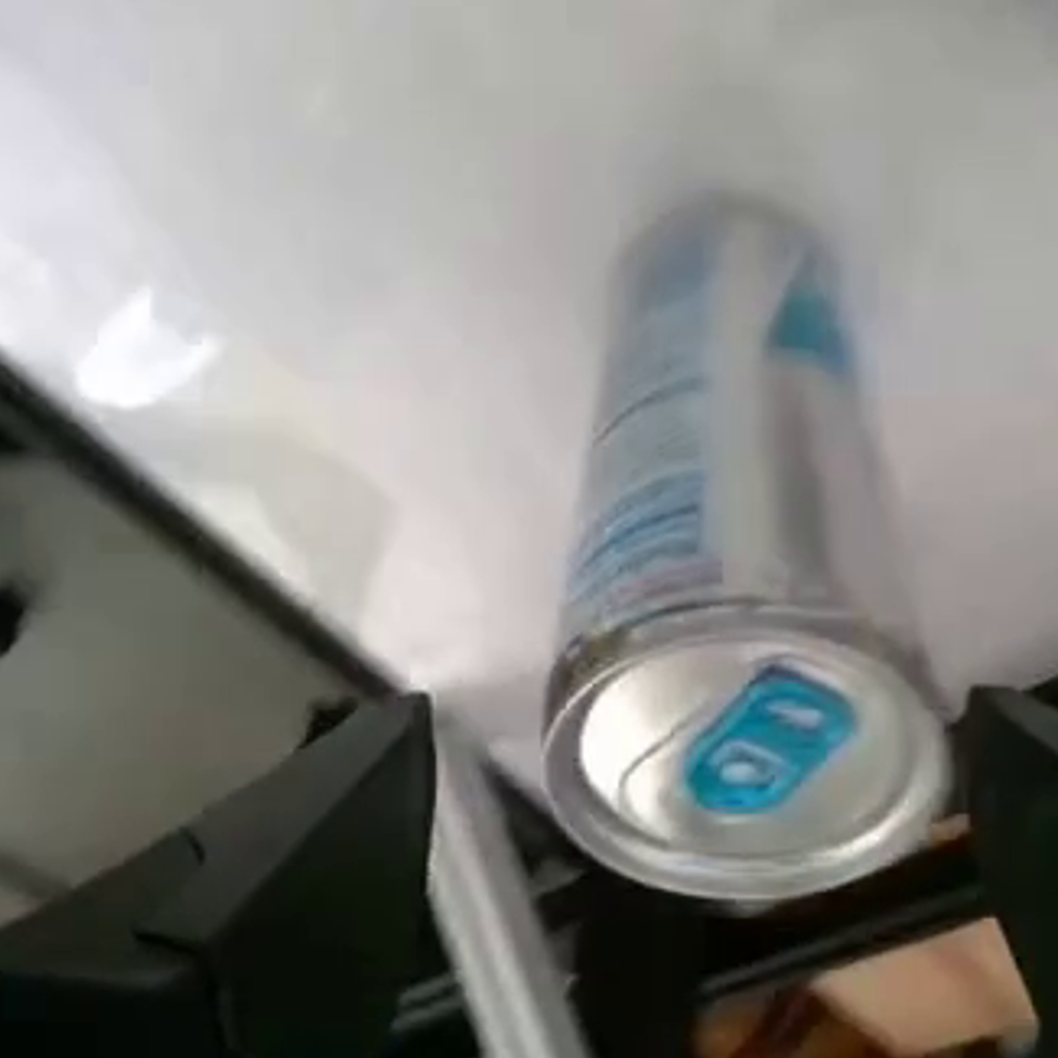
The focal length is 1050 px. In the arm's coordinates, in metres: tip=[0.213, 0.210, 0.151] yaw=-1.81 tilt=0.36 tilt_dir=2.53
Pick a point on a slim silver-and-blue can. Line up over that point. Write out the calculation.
Slim silver-and-blue can: at (714, 538)
Going straight down, the gripper lands at: (734, 542)
Offset right in the picture ≈ -0.002 m
Offset up in the picture ≈ -0.003 m
Picture right, in the arm's axes = (cos(yaw), sin(yaw)) = (cos(-1.81), sin(-1.81)) = (-0.237, -0.972)
Picture up, in the arm's axes = (-sin(yaw), cos(yaw)) = (0.972, -0.237)
Move = offset right × picture right + offset up × picture up = -0.002 × (-0.237, -0.972) + (-0.003) × (0.972, -0.237) = (-0.002, 0.003) m
Target = tip + move = (0.213, 0.210) + (-0.002, 0.003) = (0.211, 0.213) m
Distance to move = √((-0.002)² + 0.003²) = 0.004 m
Lined up before moving (within 0.02 m)? 0.004 < 0.02, so yes
